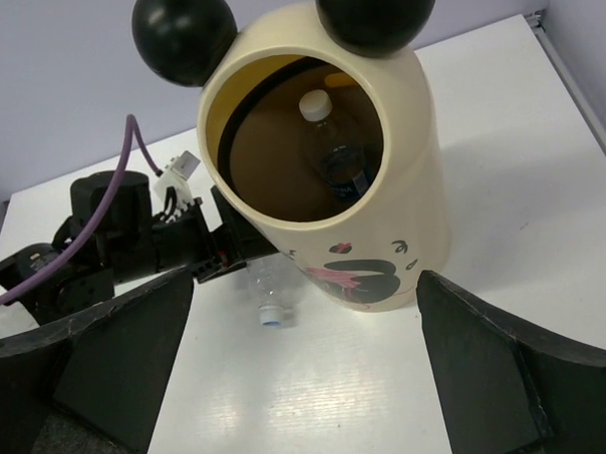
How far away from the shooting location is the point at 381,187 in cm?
27.0

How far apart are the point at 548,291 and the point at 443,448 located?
21.1cm

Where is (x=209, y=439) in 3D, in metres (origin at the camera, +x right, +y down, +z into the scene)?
(-0.121, 0.275, 0.509)

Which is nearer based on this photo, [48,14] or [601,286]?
[601,286]

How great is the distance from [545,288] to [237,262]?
357 millimetres

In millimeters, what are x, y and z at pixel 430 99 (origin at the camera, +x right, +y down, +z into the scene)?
(95, -94, 288)

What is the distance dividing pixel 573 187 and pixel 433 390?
0.307 meters

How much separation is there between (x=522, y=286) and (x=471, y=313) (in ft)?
1.367

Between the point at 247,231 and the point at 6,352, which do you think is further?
the point at 247,231

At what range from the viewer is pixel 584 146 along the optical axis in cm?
49.8

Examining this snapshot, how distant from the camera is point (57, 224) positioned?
799mm

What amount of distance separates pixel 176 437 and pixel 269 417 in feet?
0.452

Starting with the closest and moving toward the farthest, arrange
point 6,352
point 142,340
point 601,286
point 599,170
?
1. point 6,352
2. point 142,340
3. point 601,286
4. point 599,170

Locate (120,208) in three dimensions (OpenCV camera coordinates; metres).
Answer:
(-0.175, -0.018, 0.385)

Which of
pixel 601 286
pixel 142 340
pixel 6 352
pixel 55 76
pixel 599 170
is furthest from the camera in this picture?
pixel 55 76

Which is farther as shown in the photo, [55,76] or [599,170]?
[55,76]

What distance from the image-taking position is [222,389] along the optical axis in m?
0.530

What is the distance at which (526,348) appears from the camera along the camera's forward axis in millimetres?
73

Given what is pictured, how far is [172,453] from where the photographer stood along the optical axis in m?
0.518

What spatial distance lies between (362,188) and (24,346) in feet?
1.385

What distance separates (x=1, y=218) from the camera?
0.923 m

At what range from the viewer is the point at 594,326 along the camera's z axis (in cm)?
40.8

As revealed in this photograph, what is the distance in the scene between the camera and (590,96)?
21.71 inches
